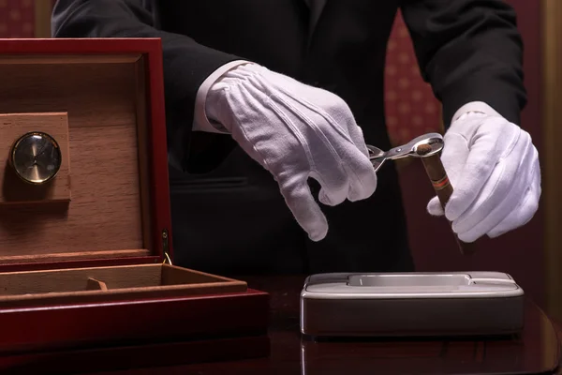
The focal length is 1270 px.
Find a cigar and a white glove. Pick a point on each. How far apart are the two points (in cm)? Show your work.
Cigar: at (441, 186), depth ≈ 126.0 cm
White glove: at (295, 139), depth ≈ 118.6 cm
Difference across the image ≈ 15.2 cm
Depth difference = 126.0 − 118.6 = 7.4 cm
Total distance = √(difference across the image² + depth difference²) = √(15.2² + 7.4²) = 16.9 cm
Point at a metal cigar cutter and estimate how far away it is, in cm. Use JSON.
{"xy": [407, 149], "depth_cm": 117.6}
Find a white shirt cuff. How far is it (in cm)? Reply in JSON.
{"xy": [202, 98], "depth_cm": 129.7}
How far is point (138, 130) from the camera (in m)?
1.34
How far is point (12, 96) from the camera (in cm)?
131.5
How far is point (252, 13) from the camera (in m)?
1.66
